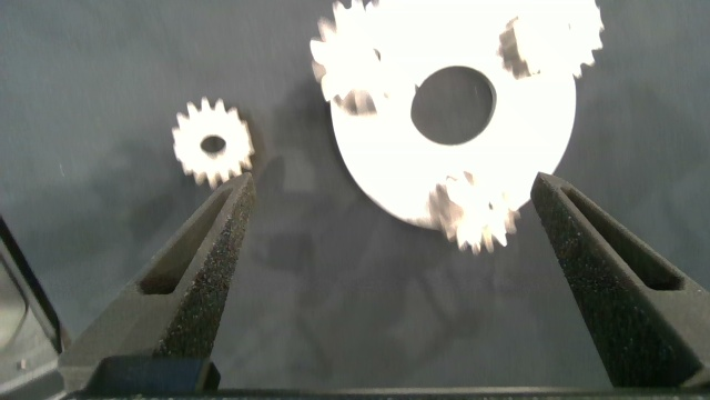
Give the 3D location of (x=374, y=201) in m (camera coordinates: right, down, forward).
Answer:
(0.009, 0.001, 0.217)

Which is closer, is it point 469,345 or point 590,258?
point 590,258

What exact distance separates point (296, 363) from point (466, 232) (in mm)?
147

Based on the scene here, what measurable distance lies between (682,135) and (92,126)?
0.352 m

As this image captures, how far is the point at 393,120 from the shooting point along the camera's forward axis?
0.670 feet

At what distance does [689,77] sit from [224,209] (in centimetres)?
26.5

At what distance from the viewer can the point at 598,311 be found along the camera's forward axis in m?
0.089

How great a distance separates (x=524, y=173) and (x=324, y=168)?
11.9 centimetres

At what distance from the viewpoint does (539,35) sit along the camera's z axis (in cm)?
17.1

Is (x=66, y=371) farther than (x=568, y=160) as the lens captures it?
No

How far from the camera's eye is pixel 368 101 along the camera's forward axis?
0.179m

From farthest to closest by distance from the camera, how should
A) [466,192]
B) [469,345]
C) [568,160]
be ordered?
1. [469,345]
2. [568,160]
3. [466,192]

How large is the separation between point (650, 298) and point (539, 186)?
5.3cm

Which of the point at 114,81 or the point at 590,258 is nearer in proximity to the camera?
the point at 590,258

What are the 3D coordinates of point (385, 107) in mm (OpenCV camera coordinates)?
(14, -51, 196)

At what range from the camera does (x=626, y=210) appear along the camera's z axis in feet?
0.735

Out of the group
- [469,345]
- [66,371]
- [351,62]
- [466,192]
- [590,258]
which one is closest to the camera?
[66,371]

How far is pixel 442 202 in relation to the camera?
0.208m

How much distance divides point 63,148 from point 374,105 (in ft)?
0.611

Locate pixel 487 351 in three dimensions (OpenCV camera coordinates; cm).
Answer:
(8.7, 10.3, 24.5)

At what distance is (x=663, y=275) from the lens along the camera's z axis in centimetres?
8.0

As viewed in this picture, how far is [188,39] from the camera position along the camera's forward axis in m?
0.200

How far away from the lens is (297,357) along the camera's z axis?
0.244 m
